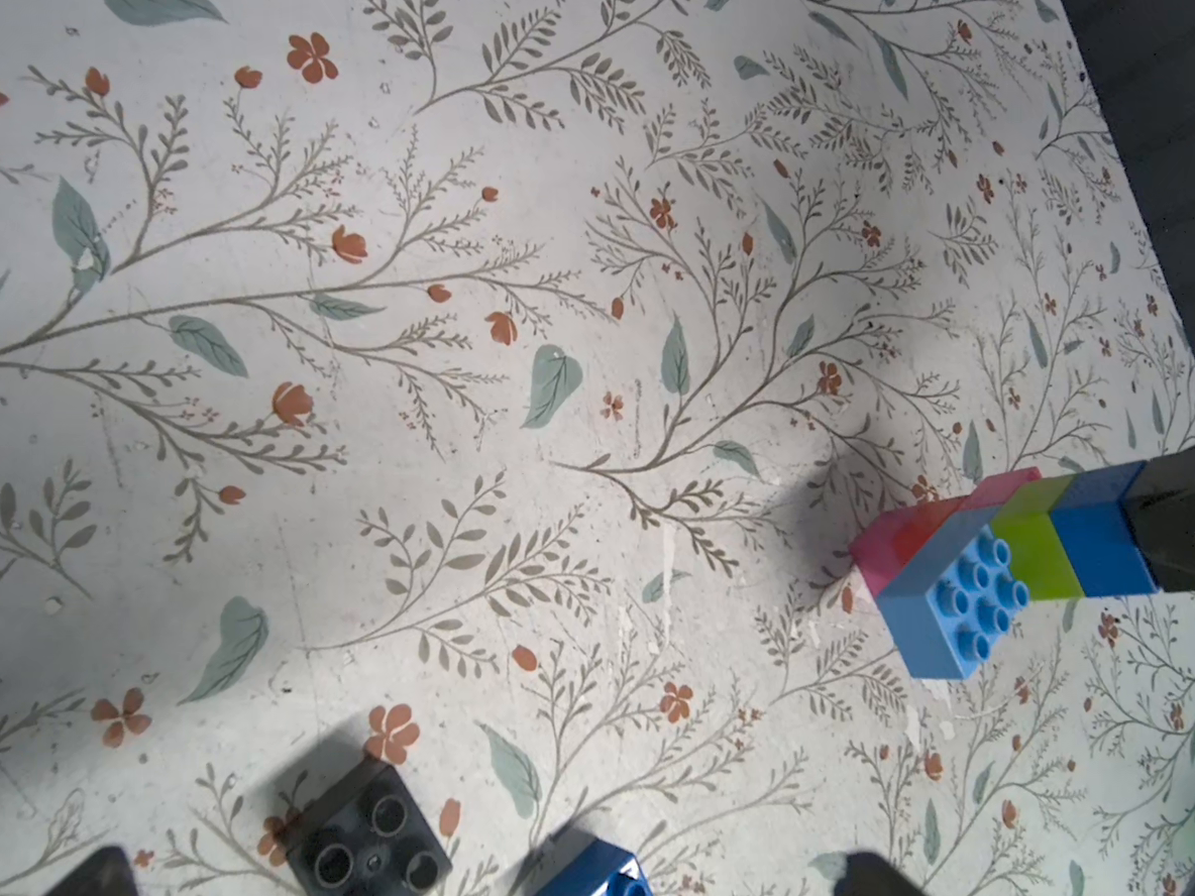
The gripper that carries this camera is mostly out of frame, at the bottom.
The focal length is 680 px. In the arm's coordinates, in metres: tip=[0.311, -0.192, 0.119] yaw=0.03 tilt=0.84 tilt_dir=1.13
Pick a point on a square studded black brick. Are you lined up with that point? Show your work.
Square studded black brick: pixel (367, 858)
Where the gripper would land if lowered straight down: (355, 802)
Gap right in the image ≈ 0.005 m
Gap up in the image ≈ -0.012 m
Image right, in the arm's axes = (cos(yaw), sin(yaw)) = (cos(0.03), sin(0.03)) = (1.000, 0.030)
Image up, in the arm's axes = (-sin(yaw), cos(yaw)) = (-0.030, 1.000)
Move = gap right * image right + gap up * image up = 0.005 * (1.000, 0.030) + (-0.012) * (-0.030, 1.000) = (0.005, -0.012) m
Goal = tip + move = (0.311, -0.192) + (0.005, -0.012) = (0.316, -0.204) m
Length of the move = sqrt(0.005^2 + (-0.012)^2) = 0.013 m
Lined up (within 0.02 m)? 0.013 < 0.02, so yes
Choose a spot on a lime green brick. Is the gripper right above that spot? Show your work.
Lime green brick: pixel (1041, 563)
Where the gripper would land if lowered straight down: (355, 802)
Gap right in the image ≈ 0.225 m
Gap up in the image ≈ 0.065 m
Image right, in the arm's axes = (cos(yaw), sin(yaw)) = (cos(0.03), sin(0.03)) = (1.000, 0.030)
Image up, in the arm's axes = (-sin(yaw), cos(yaw)) = (-0.030, 1.000)
Move = gap right * image right + gap up * image up = 0.225 * (1.000, 0.030) + 0.065 * (-0.030, 1.000) = (0.223, 0.072) m
Goal = tip + move = (0.311, -0.192) + (0.223, 0.072) = (0.534, -0.120) m
Length of the move = sqrt(0.223^2 + 0.072^2) = 0.234 m
Lined up (within 0.02 m)? 0.234 >= 0.02, so no
